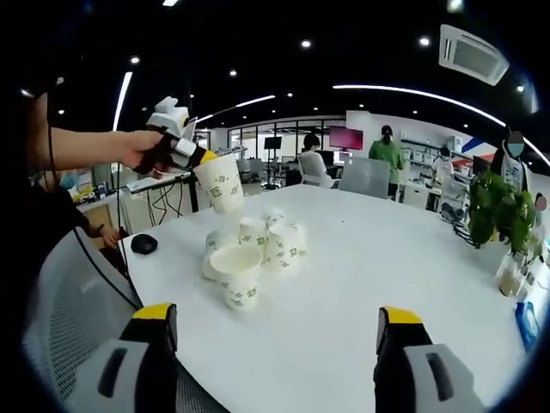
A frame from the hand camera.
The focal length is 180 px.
The spot at [208, 212] is at a depth of 28in.
Comparing the spot at [328, 245] and the spot at [371, 336], the more distant object is the spot at [328, 245].
When the spot at [211, 193] and the spot at [384, 175] are compared by distance to the camera, the closer is the spot at [211, 193].
Of the spot at [333, 120] and the spot at [167, 292], the one nearer the lens is the spot at [167, 292].
